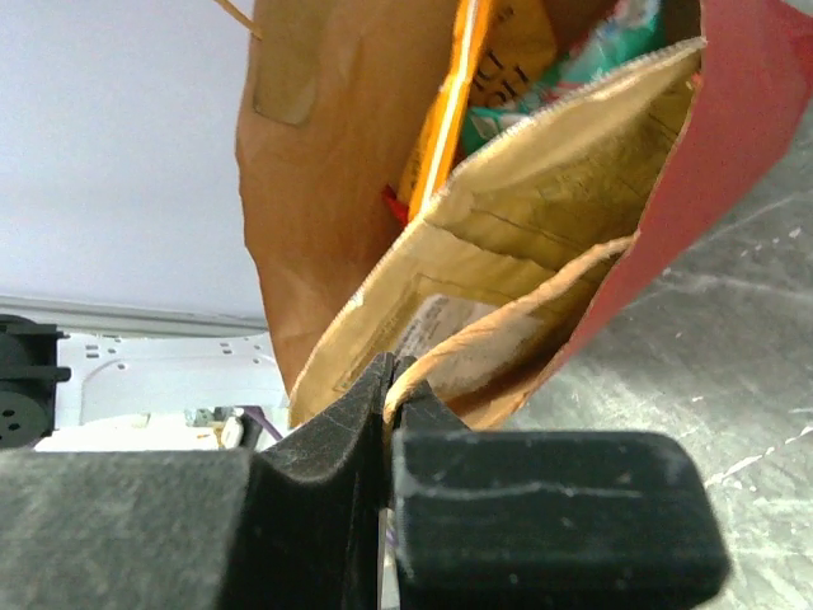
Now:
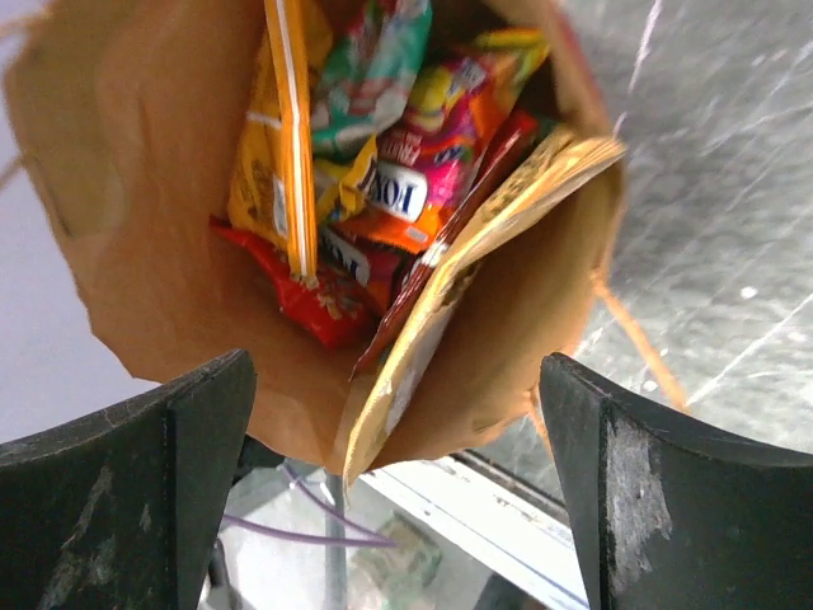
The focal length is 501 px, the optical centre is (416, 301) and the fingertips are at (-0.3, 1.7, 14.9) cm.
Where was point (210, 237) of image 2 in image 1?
[377, 200]
